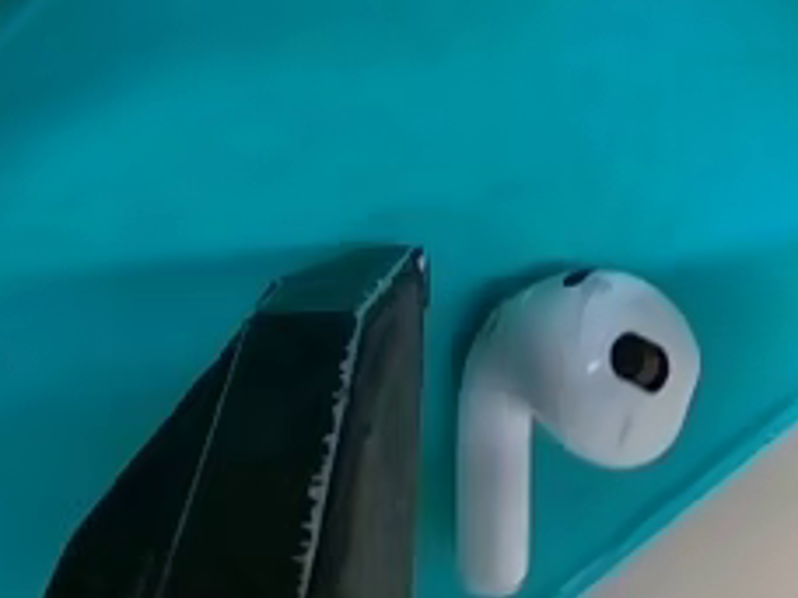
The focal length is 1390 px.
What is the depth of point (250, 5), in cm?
10.2
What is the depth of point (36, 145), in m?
0.101
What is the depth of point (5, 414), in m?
0.108
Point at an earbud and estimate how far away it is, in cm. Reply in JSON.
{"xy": [589, 358], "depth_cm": 10.6}
